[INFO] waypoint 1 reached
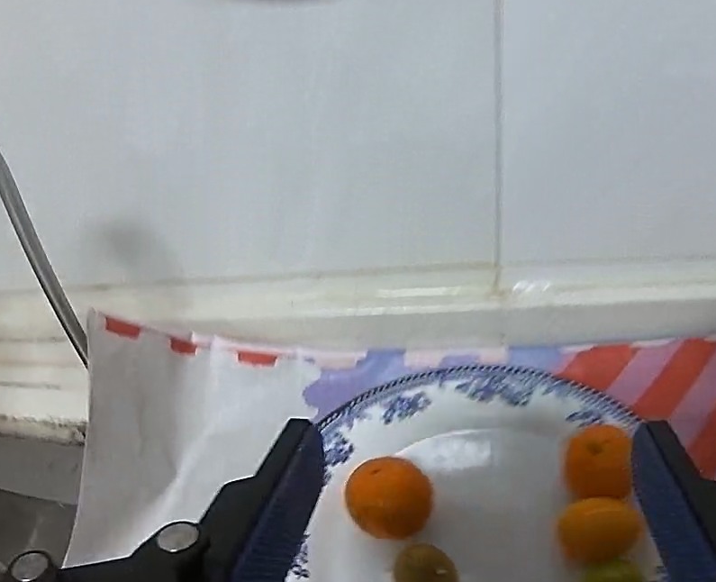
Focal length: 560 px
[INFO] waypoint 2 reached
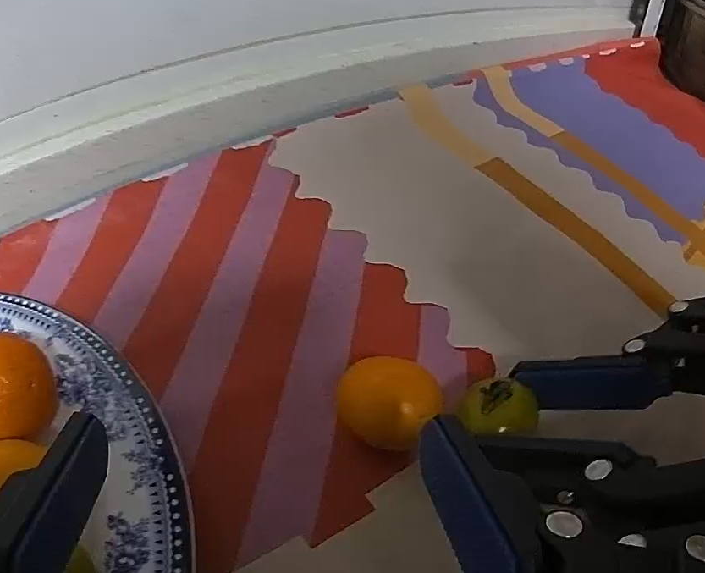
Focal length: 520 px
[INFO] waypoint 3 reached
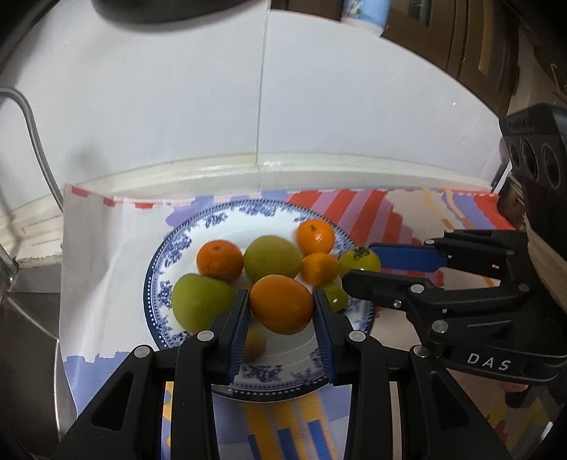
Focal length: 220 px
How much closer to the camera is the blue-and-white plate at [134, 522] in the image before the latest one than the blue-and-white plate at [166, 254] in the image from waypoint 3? 6.5 cm
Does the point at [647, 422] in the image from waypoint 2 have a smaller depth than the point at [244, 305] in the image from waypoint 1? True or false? True
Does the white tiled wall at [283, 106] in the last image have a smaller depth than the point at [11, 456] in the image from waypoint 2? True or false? False
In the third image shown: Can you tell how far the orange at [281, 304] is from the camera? 10.4 cm
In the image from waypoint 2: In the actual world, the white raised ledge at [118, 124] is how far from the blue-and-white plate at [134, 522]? 18.2 cm
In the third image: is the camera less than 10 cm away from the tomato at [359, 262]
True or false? False
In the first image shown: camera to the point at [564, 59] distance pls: 24.1 cm
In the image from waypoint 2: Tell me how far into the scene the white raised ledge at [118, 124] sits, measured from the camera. 22.4 cm
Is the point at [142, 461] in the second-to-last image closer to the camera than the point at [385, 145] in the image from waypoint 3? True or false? True
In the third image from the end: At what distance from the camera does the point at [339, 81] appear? 26.5 cm
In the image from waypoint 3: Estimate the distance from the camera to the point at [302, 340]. 16.5 cm
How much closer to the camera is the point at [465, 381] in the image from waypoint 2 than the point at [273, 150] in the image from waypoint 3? 6.5 cm
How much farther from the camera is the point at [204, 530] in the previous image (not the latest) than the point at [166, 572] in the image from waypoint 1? 7.5 cm
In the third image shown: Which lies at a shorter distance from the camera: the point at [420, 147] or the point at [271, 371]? The point at [271, 371]
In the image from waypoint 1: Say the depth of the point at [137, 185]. 31.7 cm
